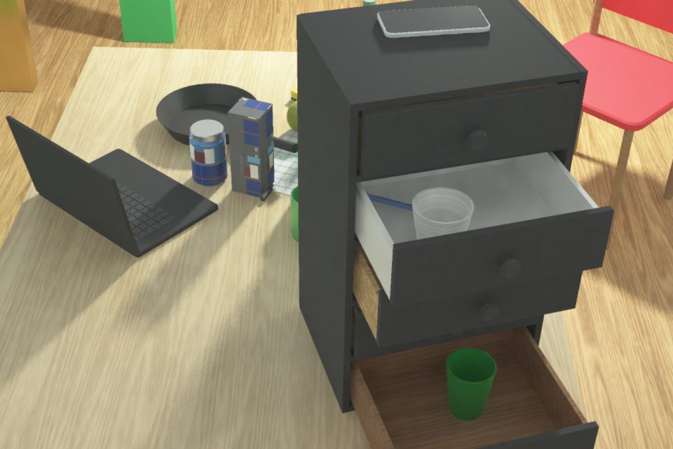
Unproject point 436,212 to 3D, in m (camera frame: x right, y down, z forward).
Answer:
(0.145, -0.018, 1.518)

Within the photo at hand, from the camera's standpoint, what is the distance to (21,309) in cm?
193.6

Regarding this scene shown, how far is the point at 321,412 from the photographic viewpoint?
1.743 metres

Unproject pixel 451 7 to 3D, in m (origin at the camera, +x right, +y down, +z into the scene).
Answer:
(0.177, -0.333, 1.606)

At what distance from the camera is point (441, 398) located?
1.753m

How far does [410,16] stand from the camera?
157.9 cm

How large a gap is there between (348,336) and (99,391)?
1.492 feet

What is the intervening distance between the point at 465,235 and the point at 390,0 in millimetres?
3423

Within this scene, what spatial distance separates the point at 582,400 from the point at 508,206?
1295 mm

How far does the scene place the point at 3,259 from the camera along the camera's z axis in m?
2.050

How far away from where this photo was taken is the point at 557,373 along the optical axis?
182.4cm

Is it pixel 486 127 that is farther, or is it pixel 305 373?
pixel 305 373

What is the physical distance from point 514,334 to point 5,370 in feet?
2.897

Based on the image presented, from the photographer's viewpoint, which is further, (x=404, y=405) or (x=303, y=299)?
(x=303, y=299)

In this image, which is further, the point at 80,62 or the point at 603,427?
the point at 80,62

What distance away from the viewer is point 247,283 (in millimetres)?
2005

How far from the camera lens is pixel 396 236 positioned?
1535 mm

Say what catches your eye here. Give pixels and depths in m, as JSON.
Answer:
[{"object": "laptop", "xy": [99, 196], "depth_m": 1.996}]
